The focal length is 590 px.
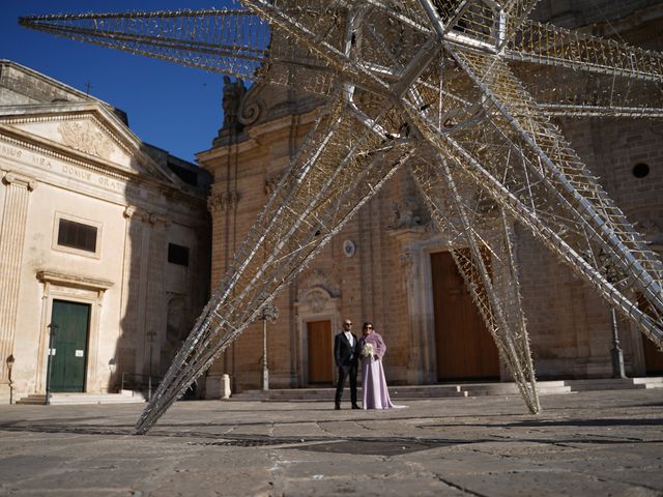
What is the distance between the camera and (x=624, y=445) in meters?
3.68

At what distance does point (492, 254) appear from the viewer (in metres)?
7.55

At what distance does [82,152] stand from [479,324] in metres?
15.5

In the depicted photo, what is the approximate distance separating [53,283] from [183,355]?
1689cm

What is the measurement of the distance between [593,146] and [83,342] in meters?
18.3

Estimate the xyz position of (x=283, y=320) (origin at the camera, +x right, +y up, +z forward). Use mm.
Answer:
(-1706, -2549, 20844)

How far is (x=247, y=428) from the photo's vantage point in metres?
6.55

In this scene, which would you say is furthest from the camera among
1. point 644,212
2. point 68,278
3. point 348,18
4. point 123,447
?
point 68,278

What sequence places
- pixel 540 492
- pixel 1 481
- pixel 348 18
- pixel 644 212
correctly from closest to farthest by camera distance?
pixel 540 492
pixel 1 481
pixel 348 18
pixel 644 212

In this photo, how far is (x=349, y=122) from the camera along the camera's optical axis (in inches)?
255

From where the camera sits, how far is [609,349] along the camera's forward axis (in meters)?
14.6

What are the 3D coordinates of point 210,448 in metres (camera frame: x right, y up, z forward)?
(-0.90, -1.49, 4.37)

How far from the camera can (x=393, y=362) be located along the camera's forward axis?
18.3 m

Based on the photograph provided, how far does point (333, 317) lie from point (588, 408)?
496 inches

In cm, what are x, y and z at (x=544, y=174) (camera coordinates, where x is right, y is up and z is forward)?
(170, 59, 471)

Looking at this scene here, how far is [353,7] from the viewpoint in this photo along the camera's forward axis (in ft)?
18.0

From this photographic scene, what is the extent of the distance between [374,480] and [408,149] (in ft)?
15.6

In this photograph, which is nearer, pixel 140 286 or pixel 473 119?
pixel 473 119

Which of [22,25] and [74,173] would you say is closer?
[22,25]

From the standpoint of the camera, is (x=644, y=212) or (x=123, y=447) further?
(x=644, y=212)

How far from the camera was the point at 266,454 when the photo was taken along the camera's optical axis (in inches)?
153

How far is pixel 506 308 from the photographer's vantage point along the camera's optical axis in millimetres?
7066

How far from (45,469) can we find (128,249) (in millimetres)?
21260
